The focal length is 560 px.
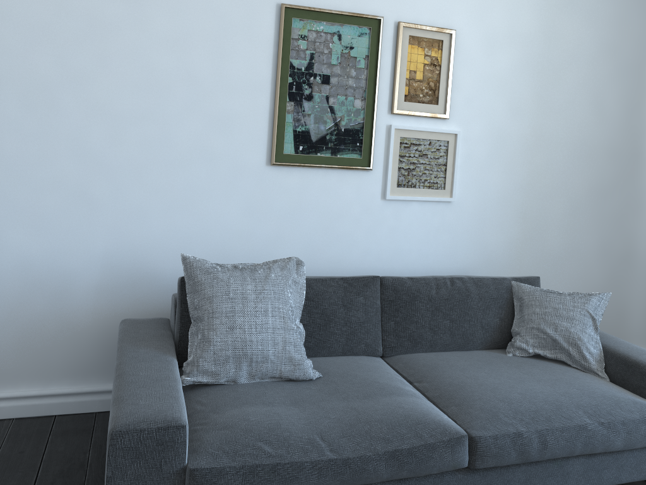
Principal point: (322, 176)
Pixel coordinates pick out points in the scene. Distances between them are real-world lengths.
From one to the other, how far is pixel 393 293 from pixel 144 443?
1.40 m

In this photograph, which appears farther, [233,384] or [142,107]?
[142,107]

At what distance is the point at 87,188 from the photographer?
257 centimetres

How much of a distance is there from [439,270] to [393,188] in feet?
1.85

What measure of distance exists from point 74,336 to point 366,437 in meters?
1.50

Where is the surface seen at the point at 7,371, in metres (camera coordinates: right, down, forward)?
(-1.43, 0.88, 2.51)

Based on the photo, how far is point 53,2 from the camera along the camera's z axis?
2477 mm

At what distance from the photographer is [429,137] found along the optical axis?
122 inches

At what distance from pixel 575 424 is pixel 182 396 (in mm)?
1434

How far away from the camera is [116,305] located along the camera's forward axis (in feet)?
8.67

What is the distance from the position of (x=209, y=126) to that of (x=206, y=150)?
12 centimetres

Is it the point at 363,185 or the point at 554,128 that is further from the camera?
the point at 554,128

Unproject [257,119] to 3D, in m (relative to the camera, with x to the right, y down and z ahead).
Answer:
(-0.33, -0.29, 2.80)

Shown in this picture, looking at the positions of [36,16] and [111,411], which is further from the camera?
[36,16]

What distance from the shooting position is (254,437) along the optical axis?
1767mm

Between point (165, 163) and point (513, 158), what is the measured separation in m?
1.99

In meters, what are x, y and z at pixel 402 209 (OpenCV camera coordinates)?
(0.44, 0.19, 3.09)

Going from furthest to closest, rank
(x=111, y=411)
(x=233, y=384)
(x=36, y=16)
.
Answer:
1. (x=36, y=16)
2. (x=233, y=384)
3. (x=111, y=411)

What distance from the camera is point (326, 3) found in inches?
113

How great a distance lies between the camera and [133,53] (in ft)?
8.52

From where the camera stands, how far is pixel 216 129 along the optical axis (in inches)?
108

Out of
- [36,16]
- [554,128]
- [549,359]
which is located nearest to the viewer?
[36,16]

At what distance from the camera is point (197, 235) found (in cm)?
274
